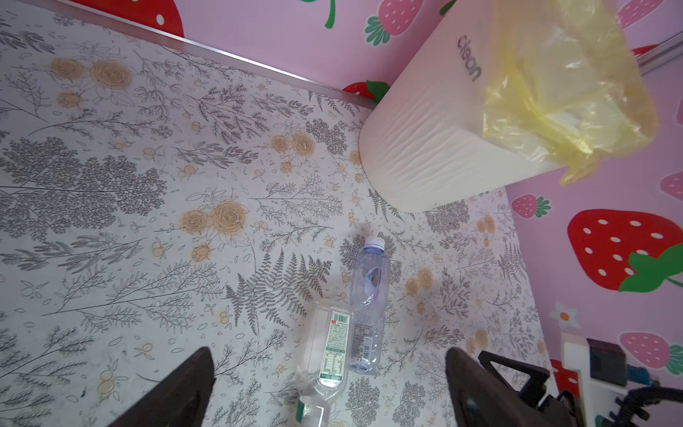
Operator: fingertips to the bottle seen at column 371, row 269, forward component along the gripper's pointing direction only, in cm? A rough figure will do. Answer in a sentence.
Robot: Depth-wise, along the approach, the bottle seen at column 371, row 269 lies in front of the fingers by 23 cm.
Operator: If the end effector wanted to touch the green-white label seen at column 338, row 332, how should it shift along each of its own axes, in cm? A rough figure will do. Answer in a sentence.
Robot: The gripper should go 1 cm to the right, 16 cm down and 15 cm forward.
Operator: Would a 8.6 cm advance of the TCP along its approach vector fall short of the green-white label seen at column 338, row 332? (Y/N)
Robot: Y
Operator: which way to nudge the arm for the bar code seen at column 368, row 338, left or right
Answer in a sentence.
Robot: The lateral correction needed for the bar code seen at column 368, row 338 is to the right.
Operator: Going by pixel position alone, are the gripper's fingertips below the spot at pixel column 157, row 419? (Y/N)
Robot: N.
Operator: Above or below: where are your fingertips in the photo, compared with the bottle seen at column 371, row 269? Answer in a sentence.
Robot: The fingertips appear below the bottle seen at column 371, row 269 in the photo.
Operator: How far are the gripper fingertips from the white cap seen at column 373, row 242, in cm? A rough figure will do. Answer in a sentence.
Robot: The distance from the fingertips to the white cap seen at column 373, row 242 is 30 cm.
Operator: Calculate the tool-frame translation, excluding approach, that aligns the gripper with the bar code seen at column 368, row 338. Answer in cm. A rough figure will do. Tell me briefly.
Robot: Shift 5 cm to the right and 18 cm down.
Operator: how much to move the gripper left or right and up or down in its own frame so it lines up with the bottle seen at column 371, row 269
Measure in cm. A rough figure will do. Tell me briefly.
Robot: Go 6 cm to the right and 13 cm down.
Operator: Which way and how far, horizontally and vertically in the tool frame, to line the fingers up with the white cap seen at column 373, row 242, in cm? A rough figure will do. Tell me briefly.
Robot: You'd move 7 cm to the right and 11 cm down.
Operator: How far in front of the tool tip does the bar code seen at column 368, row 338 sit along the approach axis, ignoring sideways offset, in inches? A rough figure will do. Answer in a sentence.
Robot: Only counting the approach direction, the bar code seen at column 368, row 338 is forward of the fingertip plane by 6 in.
